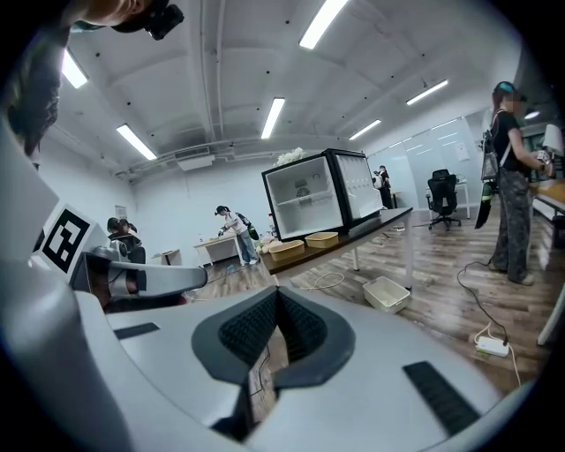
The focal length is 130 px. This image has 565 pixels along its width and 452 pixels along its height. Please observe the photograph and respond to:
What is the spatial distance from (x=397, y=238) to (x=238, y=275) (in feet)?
10.436

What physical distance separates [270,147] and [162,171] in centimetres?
348.6

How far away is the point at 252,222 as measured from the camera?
154.55 inches

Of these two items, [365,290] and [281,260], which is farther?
[365,290]

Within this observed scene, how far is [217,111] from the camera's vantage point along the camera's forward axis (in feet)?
7.592

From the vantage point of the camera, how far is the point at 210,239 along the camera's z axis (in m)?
3.266

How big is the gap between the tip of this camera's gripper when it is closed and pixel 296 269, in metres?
0.467

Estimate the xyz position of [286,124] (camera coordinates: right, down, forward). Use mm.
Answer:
(192, -3145, 3711)

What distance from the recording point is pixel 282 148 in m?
3.990

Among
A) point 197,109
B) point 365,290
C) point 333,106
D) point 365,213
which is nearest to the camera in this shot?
point 365,213

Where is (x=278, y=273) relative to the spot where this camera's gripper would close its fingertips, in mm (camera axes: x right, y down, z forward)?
(-1, 152, 416)

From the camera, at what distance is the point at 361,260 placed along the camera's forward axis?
1782 millimetres

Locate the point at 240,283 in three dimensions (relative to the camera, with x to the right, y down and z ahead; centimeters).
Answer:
(-67.5, 103.2, 209.0)

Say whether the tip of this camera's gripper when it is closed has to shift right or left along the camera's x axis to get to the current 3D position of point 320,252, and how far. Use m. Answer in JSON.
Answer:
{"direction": "right", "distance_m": 0.187}

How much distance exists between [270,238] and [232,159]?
377.6 cm

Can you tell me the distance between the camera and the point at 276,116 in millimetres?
2214

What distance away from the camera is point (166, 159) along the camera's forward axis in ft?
8.865

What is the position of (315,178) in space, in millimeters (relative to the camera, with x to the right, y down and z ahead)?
(258, -326, 938)

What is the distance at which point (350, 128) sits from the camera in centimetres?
408.2

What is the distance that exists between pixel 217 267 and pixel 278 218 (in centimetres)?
316.2

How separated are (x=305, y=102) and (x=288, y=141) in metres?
1.351

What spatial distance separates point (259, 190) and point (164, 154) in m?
2.800

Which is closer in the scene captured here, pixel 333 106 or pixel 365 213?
pixel 365 213

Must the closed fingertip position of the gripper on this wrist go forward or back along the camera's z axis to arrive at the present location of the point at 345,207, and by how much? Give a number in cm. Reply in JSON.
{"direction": "forward", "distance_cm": 57.9}

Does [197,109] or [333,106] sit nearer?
[197,109]

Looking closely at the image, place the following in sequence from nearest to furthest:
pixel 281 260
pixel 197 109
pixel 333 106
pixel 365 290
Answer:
pixel 281 260, pixel 365 290, pixel 197 109, pixel 333 106

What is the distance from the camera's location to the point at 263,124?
129.26 inches
